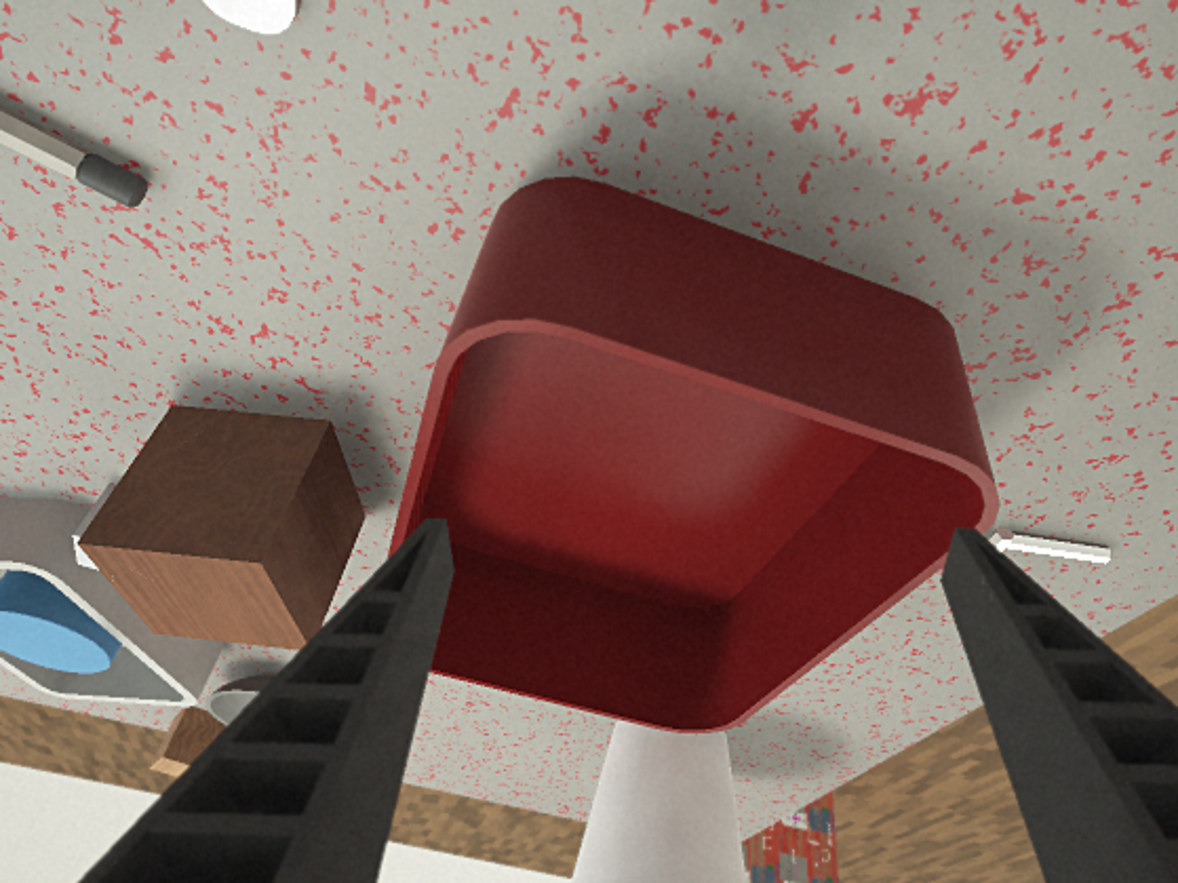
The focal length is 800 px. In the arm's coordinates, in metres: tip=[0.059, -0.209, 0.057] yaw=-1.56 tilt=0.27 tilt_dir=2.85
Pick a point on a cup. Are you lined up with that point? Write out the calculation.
Cup: pixel (662, 820)
Spot straight below the gripper: (712, 250)
Offset right in the picture ≈ -0.001 m
Offset up in the picture ≈ -0.295 m
Picture right, in the arm's axes = (cos(yaw), sin(yaw)) = (cos(-1.56), sin(-1.56)) = (0.011, -1.000)
Picture up, in the arm's axes = (-sin(yaw), cos(yaw)) = (1.000, 0.011)
Move = offset right × picture right + offset up × picture up = -0.001 × (0.011, -1.000) + (-0.295) × (1.000, 0.011) = (-0.295, -0.002) m
Goal = tip + move = (0.059, -0.209) + (-0.295, -0.002) = (-0.236, -0.211) m
Length of the move = √((-0.295)² + (-0.002)²) = 0.295 m
Lined up (within 0.02 m)? 0.295 ≥ 0.02, so no
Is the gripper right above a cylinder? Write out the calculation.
Cylinder: pixel (43, 624)
Spot straight below the gripper: (712, 250)
Offset right in the picture ≈ -0.271 m
Offset up in the picture ≈ -0.189 m
Picture right, in the arm's axes = (cos(yaw), sin(yaw)) = (cos(-1.56), sin(-1.56)) = (0.011, -1.000)
Picture up, in the arm's axes = (-sin(yaw), cos(yaw)) = (1.000, 0.011)
Move = offset right × picture right + offset up × picture up = -0.271 × (0.011, -1.000) + (-0.189) × (1.000, 0.011) = (-0.192, 0.269) m
Goal = tip + move = (0.059, -0.209) + (-0.192, 0.269) = (-0.133, 0.060) m
Length of the move = √((-0.192)² + 0.269²) = 0.330 m
Lined up (within 0.02 m)? 0.330 ≥ 0.02, so no
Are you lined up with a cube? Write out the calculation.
Cube: pixel (230, 527)
Spot straight below the gripper: (712, 250)
Offset right in the picture ≈ -0.143 m
Offset up in the picture ≈ -0.083 m
Picture right, in the arm's axes = (cos(yaw), sin(yaw)) = (cos(-1.56), sin(-1.56)) = (0.011, -1.000)
Picture up, in the arm's axes = (-sin(yaw), cos(yaw)) = (1.000, 0.011)
Move = offset right × picture right + offset up × picture up = -0.143 × (0.011, -1.000) + (-0.083) × (1.000, 0.011) = (-0.085, 0.142) m
Goal = tip + move = (0.059, -0.209) + (-0.085, 0.142) = (-0.026, -0.067) m
Length of the move = √((-0.085)² + 0.142²) = 0.165 m
Lined up (within 0.02 m)? 0.165 ≥ 0.02, so no
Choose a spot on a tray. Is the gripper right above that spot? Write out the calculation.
Tray: pixel (53, 555)
Spot straight below the gripper: (712, 250)
Offset right in the picture ≈ -0.257 m
Offset up in the picture ≈ -0.154 m
Picture right, in the arm's axes = (cos(yaw), sin(yaw)) = (cos(-1.56), sin(-1.56)) = (0.011, -1.000)
Picture up, in the arm's axes = (-sin(yaw), cos(yaw)) = (1.000, 0.011)
Move = offset right × picture right + offset up × picture up = -0.257 × (0.011, -1.000) + (-0.154) × (1.000, 0.011) = (-0.157, 0.255) m
Goal = tip + move = (0.059, -0.209) + (-0.157, 0.255) = (-0.098, 0.046) m
Length of the move = √((-0.157)² + 0.255²) = 0.299 m
Lined up (within 0.02 m)? 0.299 ≥ 0.02, so no
